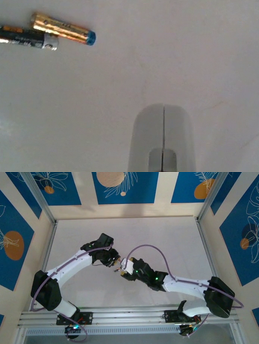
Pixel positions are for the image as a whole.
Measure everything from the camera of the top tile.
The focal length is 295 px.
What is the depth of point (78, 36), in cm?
19.4
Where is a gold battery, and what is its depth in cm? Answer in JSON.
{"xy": [63, 29], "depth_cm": 18.7}
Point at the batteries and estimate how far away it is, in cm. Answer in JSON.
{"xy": [40, 38], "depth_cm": 18.1}
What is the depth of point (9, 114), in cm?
20.1
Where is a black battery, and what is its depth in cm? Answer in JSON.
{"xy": [14, 33], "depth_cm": 17.2}
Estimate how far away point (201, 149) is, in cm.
34.2
